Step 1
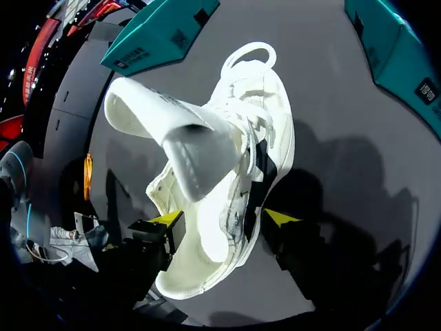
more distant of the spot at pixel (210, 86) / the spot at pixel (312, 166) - The spot at pixel (210, 86).
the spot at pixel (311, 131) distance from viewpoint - 6.4 inches.
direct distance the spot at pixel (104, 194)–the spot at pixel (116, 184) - 5.4 inches.
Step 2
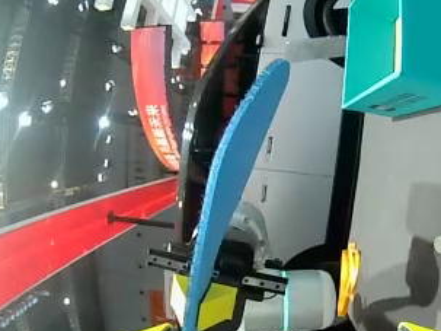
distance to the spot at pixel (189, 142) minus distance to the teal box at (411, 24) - 95.4 inches.
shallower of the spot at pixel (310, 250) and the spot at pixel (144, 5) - The spot at pixel (310, 250).
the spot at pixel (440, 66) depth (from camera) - 13.7 inches.
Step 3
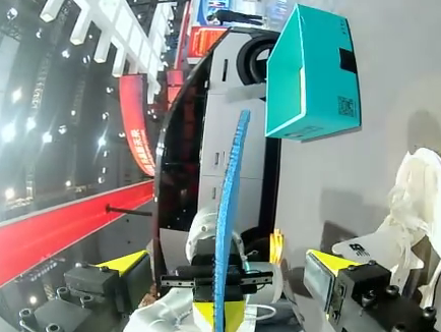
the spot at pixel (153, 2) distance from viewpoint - 230.8 inches.
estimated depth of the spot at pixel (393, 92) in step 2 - 17.9 inches.
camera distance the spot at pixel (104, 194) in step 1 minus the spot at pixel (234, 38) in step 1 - 6.5 inches.
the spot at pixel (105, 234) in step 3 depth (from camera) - 215.1 inches.
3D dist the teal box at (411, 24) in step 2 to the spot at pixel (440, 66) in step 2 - 3.0 inches.
